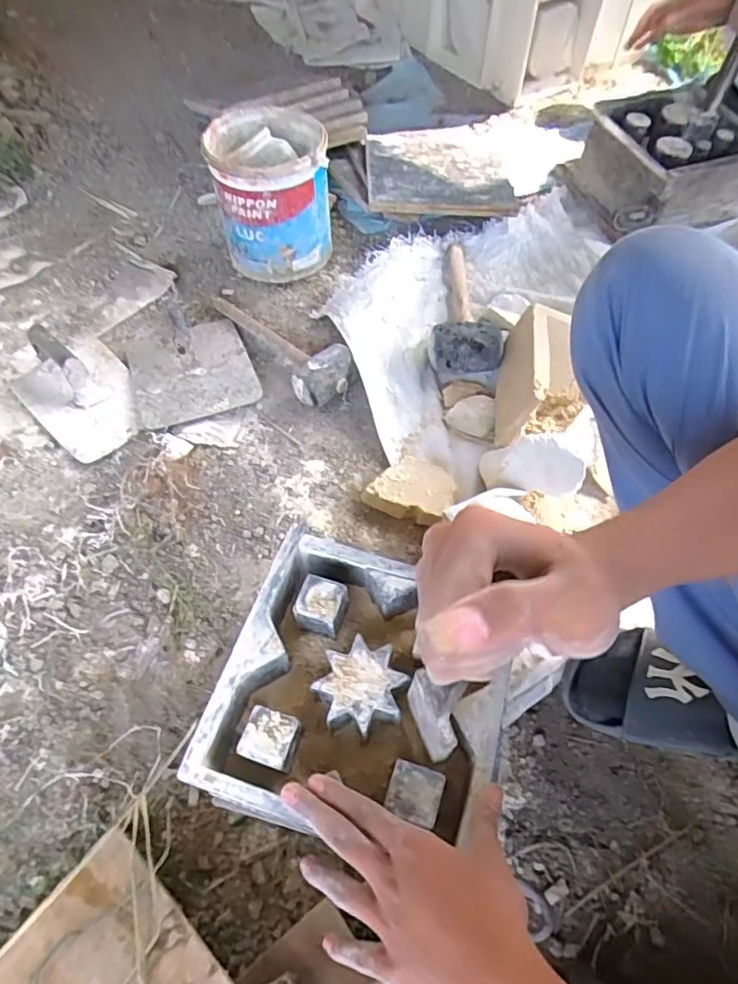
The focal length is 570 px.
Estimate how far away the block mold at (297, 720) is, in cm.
49.4
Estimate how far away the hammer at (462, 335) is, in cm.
88.0
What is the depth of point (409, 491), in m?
0.706
